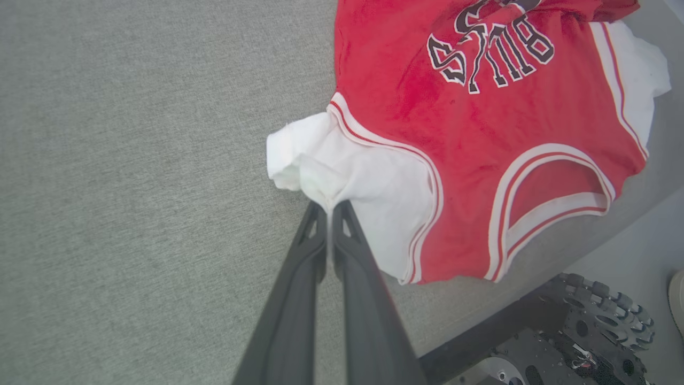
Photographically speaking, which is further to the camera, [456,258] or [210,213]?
[456,258]

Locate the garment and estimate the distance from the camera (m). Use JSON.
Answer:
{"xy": [454, 139], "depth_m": 0.206}

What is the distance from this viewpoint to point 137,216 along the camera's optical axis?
0.16 m

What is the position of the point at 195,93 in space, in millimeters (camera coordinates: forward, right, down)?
(187, -104, -66)

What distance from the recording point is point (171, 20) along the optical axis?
205mm

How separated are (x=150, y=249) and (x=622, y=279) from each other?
61.7 centimetres

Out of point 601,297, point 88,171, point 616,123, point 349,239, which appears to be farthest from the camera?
point 601,297

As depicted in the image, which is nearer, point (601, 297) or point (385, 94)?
point (385, 94)

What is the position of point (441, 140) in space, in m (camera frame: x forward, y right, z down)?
(0.202, 0.078, -0.034)

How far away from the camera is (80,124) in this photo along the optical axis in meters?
0.17

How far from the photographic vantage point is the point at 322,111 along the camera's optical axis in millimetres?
199

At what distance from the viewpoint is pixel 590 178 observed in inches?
9.03

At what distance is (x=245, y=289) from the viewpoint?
0.16m

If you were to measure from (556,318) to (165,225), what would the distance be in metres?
0.54

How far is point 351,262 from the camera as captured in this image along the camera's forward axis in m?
0.07

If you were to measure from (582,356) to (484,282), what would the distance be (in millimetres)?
365

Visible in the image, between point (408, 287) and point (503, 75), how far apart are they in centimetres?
20.5

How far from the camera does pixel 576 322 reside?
382mm

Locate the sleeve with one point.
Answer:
(342,171)
